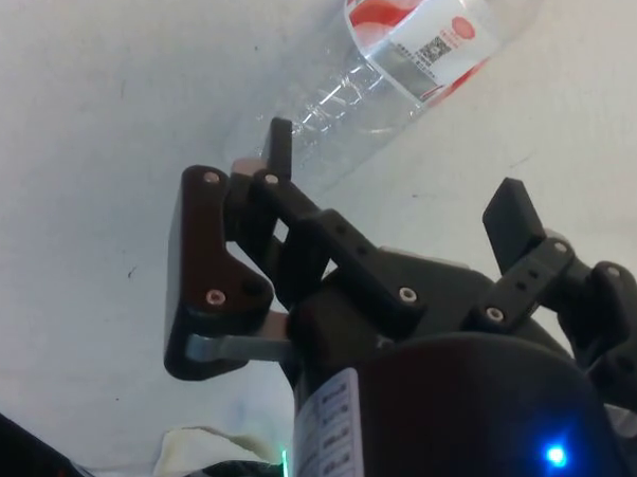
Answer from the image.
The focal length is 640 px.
Find the depth of the surface at (540, 187). [inches] Round it. Digits only. Answer: 18
For this image, is the bottle at (419, 61) less than 21 inches away from the camera? Answer yes or no. Answer: yes
Identify the one closer to the camera: the surface at (422, 200) or the surface at (54, 441). Answer: surface at (422, 200)
What's the additional depth of the surface at (586, 175) compared with the surface at (611, 10) (inches)? Round it. Digits only. Answer: 4
The surface at (64, 439) and the surface at (390, 211): which one is nearer to the camera? Answer: surface at (390, 211)
how far is it the surface at (586, 175) to the bottle at (419, 61)
[inches] Round it. Digits only. Answer: 8
Work out how far the surface at (422, 200) is from the surface at (54, 441). [inches] Round it. Digits only. Answer: 20
